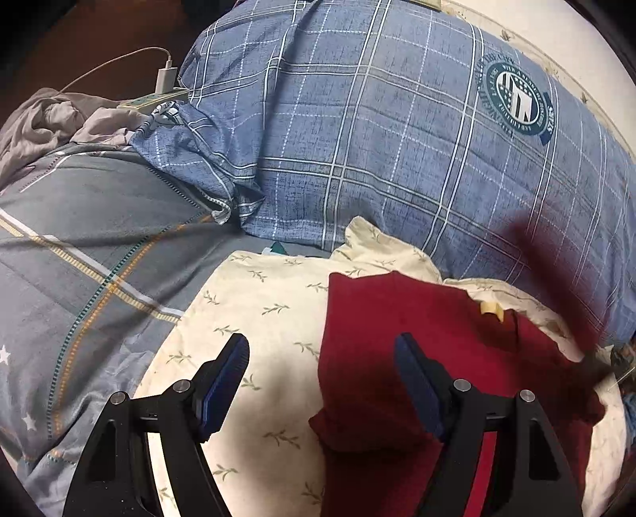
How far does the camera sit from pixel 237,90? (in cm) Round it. ~27 cm
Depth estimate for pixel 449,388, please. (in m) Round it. ~0.07 m
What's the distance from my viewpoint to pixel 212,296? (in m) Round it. ~0.24 m
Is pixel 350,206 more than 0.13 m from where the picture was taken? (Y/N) Y
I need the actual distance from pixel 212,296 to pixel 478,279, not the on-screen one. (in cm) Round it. ~35 cm
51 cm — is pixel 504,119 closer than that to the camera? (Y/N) Y
